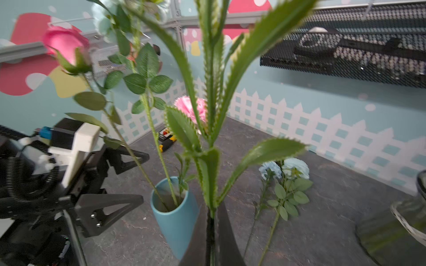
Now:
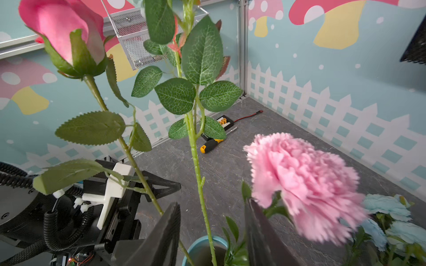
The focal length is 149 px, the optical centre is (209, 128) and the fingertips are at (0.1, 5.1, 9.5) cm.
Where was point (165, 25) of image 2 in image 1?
[125, 46]
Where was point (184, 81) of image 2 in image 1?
[138, 75]
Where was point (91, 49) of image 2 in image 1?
[85, 57]
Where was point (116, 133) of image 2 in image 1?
[101, 105]
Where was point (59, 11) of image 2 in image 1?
[66, 37]
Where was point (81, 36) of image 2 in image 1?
[79, 50]
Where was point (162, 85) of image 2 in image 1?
[126, 76]
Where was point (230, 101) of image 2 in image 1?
[167, 86]
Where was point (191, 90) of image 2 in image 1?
[143, 80]
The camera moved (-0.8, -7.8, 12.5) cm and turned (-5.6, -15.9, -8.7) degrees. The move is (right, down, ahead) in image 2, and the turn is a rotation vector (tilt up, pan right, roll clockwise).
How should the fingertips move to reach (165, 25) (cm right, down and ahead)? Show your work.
Match in image 1: (125, 46)
Lens distortion: small
Corrected for the turn = (125, 46) rotated by (5.6, 15.9, 8.7) degrees = (183, 27)
Parallax in x = 183 - 165 = 18 px
Pixels from centre = 183 - 209 = -26 px
Depth = (focal length * move right - pixels from centre * move ahead) / parallax = (149 * (-0.8) - (-26) * 12.5) / 18 = (-119.2 - (-325)) / 18 = 205.8 / 18 = 11.4 cm
Right of the camera ~ -3.4 cm
Down from the camera ~ -7.4 cm
Offset = (right, down, depth) - fingertips = (-3.4, -7.4, 11.4) - (0.1, 5.1, 9.5) = (-3.5, -12.5, 1.9) cm
Would closing now pinch that exact spot? no
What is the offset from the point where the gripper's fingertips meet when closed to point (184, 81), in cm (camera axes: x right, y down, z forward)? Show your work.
Match in image 1: (138, 75)
Lens distortion: small, but non-square pixels can throw off triangulation
Depth ~ 13.6 cm
Right of the camera ~ -2.3 cm
Down from the camera ~ -4.0 cm
Offset = (right, down, depth) - fingertips = (-2.3, -4.0, 13.6) - (0.1, 5.1, 9.5) = (-2.4, -9.1, 4.1) cm
Would closing now pinch that exact spot? no
